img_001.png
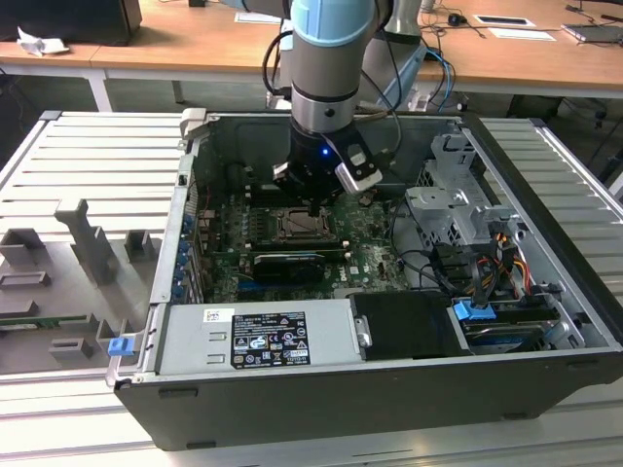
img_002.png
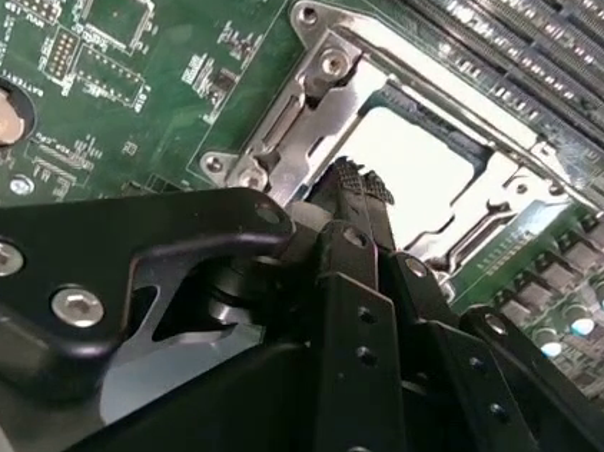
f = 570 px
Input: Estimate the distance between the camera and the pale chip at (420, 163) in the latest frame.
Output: around 6.6in
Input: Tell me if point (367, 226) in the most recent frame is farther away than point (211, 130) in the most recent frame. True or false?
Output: false
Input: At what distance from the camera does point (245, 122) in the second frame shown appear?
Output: around 6.9in
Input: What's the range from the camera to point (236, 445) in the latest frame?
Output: around 2.6in
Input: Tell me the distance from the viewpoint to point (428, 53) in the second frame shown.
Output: around 6.2in
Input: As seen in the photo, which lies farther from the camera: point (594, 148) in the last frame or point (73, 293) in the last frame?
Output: point (594, 148) in the last frame
